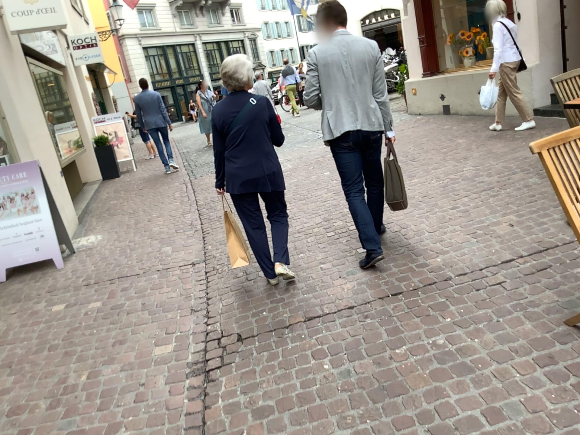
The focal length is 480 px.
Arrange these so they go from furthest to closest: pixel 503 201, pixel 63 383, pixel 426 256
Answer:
pixel 503 201
pixel 426 256
pixel 63 383

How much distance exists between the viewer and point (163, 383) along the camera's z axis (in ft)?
8.64

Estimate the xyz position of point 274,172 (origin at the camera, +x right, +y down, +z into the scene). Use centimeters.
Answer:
(-7, -30, 321)

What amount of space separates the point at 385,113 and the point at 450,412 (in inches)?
81.1

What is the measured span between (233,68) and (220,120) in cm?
36

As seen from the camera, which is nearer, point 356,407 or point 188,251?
point 356,407

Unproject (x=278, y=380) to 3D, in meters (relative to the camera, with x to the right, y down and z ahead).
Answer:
(-0.03, 0.83, 2.43)

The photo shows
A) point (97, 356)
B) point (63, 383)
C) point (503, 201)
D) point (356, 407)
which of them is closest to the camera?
point (356, 407)

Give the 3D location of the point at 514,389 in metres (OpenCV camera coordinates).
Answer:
(0.95, 0.71, 1.98)

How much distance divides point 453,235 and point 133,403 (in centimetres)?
241

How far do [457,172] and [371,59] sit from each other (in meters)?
2.18

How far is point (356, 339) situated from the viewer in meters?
2.59

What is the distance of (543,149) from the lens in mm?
2129

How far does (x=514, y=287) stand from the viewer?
2682mm

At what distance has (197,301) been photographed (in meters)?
3.57

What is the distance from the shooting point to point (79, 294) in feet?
13.4

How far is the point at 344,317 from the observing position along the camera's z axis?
2.84 m

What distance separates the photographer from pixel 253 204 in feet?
11.1

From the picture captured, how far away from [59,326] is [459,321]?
2790mm

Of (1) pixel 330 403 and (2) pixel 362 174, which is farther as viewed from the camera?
(2) pixel 362 174

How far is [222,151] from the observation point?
10.6 feet

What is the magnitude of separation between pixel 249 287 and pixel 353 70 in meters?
1.71

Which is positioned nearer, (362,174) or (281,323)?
(281,323)
